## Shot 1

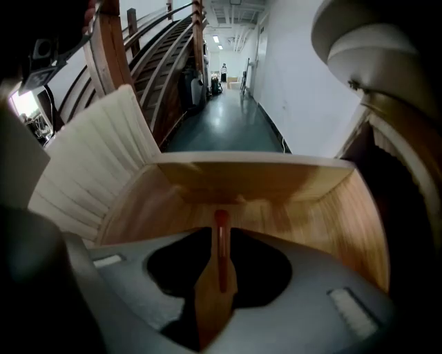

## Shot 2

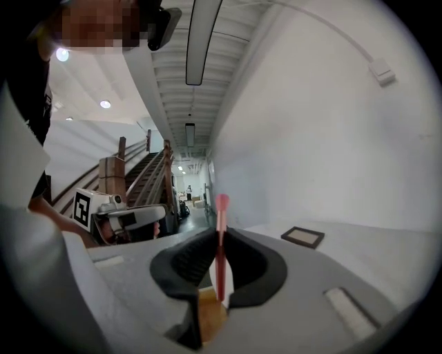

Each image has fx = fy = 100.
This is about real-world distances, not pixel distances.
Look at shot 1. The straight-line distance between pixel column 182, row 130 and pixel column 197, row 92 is 0.77 m.
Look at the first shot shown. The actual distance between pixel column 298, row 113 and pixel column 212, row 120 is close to 1.16 m.
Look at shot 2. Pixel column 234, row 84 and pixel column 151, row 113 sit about 1.63 m from each other.
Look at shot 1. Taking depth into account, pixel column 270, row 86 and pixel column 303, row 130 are 1.24 m apart.
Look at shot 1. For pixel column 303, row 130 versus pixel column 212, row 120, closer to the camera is pixel column 303, row 130.
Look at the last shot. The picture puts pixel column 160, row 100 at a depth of 1.56 m.
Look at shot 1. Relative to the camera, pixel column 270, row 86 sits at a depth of 1.34 m.
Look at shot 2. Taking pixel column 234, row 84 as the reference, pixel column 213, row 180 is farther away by 2.16 m.
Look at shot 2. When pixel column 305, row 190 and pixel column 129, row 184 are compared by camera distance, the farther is pixel column 129, row 184.
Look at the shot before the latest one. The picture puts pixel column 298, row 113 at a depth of 0.80 m.
